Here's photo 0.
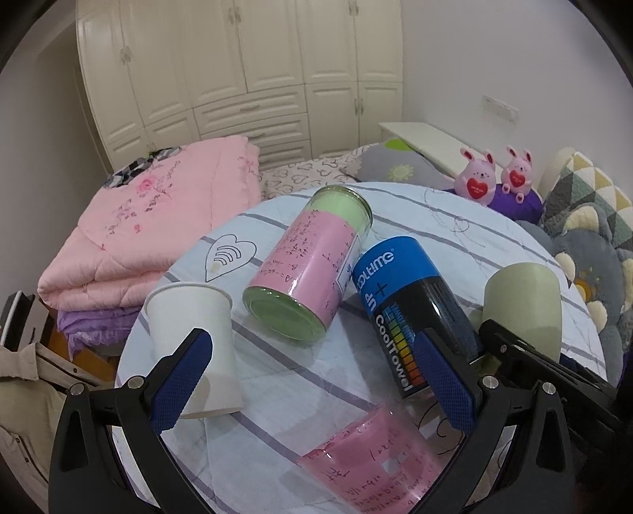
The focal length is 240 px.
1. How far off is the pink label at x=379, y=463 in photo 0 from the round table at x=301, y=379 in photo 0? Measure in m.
0.096
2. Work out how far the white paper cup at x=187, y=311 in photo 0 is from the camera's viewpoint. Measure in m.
0.142
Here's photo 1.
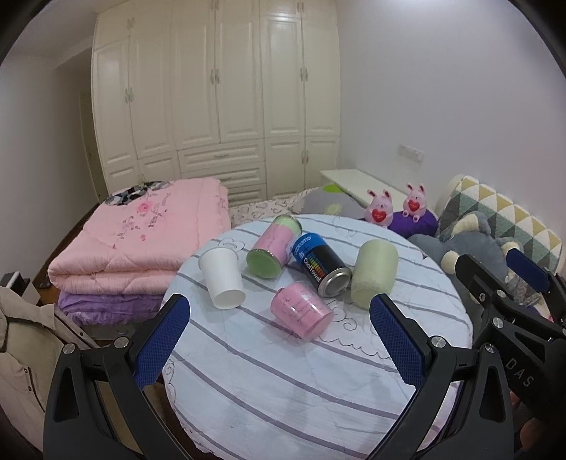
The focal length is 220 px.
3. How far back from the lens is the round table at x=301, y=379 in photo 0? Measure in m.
0.167
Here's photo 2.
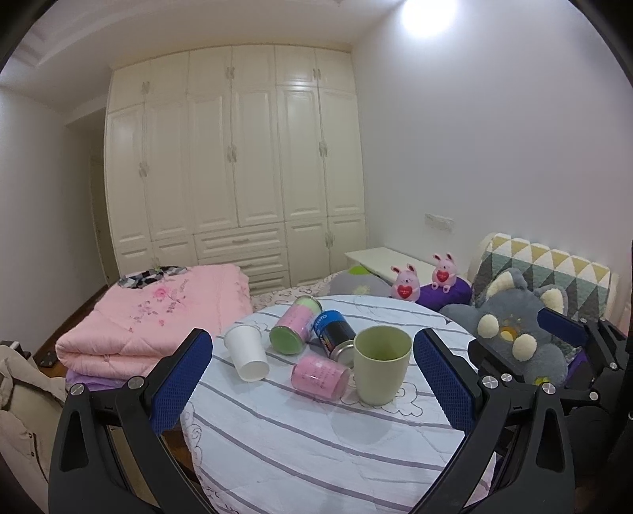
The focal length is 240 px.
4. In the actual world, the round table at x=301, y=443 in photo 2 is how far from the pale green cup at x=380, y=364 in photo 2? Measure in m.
0.143
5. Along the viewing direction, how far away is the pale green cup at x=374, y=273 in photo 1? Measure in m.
0.300
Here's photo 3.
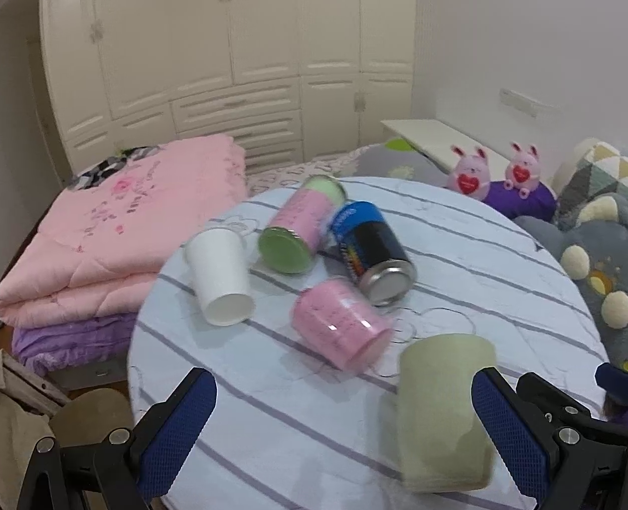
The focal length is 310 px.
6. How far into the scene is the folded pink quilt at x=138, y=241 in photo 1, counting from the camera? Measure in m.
0.777
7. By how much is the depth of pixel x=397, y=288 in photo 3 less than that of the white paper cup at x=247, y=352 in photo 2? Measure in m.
0.069
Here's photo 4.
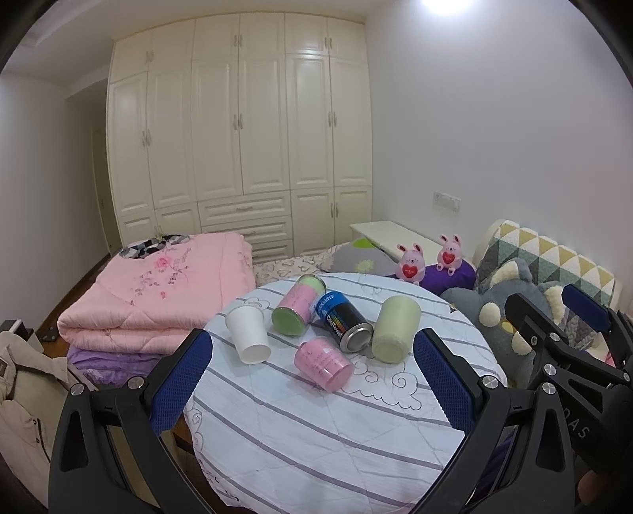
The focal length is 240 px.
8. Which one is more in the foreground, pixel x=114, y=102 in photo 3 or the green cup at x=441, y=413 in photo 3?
green cup at x=441, y=413 in photo 3
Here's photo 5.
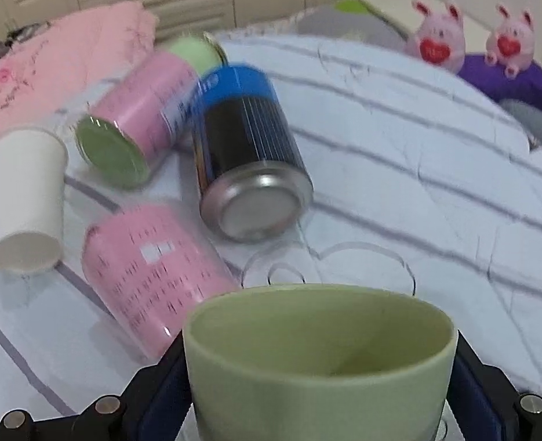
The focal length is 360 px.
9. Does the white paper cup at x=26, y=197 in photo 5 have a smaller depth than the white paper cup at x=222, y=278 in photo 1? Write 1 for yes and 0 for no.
1
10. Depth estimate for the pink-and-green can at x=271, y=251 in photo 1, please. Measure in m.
0.360
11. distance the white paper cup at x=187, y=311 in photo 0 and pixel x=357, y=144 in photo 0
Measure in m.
1.932
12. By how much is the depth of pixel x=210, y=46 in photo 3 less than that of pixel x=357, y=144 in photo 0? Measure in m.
0.336
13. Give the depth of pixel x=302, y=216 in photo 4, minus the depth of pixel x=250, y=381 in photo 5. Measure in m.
2.048
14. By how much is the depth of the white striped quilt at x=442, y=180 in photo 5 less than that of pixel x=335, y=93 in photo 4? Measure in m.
1.528
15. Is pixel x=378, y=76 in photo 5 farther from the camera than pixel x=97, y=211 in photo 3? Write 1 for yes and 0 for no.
0
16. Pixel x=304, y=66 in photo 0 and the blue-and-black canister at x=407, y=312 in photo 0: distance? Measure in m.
1.760
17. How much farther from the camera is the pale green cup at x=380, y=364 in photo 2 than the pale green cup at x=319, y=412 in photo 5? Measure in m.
0.197
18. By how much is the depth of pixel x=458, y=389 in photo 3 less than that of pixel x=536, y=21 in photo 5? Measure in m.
0.627
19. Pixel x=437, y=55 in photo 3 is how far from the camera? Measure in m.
1.484
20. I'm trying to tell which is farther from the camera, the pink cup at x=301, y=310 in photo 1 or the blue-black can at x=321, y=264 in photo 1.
blue-black can
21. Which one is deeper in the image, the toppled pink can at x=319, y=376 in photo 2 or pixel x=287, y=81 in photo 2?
pixel x=287, y=81 in photo 2
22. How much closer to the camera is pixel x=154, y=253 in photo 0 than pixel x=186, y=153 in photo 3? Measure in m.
0.647
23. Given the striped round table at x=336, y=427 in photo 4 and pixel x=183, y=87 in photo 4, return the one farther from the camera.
pixel x=183, y=87 in photo 4
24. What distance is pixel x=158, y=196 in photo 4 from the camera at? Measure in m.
1.681
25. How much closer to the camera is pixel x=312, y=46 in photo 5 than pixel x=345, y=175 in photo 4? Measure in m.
1.722
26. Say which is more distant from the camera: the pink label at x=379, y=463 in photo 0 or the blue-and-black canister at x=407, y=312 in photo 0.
blue-and-black canister
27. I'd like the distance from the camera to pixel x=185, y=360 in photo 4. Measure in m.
0.082
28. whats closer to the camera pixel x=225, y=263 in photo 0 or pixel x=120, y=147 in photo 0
pixel x=225, y=263 in photo 0
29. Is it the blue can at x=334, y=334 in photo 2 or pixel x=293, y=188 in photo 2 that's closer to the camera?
blue can at x=334, y=334 in photo 2
